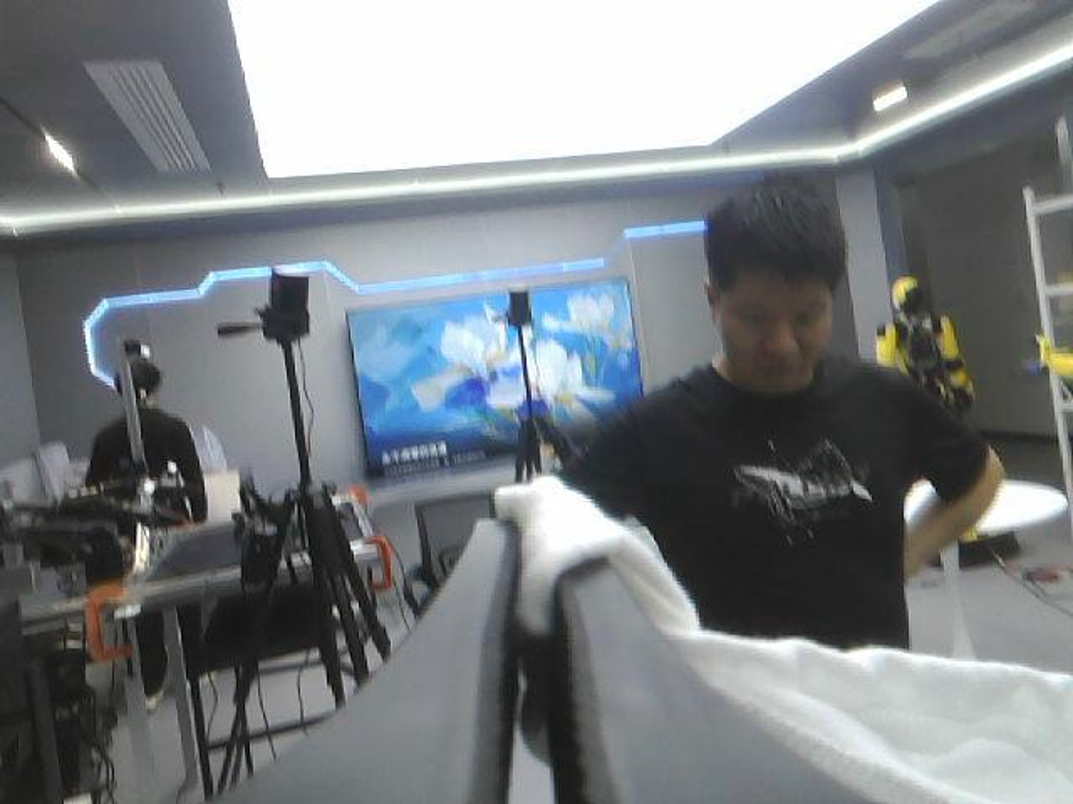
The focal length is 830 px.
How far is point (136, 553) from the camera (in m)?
2.709
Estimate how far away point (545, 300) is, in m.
4.473
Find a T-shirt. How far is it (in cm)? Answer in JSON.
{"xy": [768, 498], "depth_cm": 96.8}
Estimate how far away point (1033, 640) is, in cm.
291.0
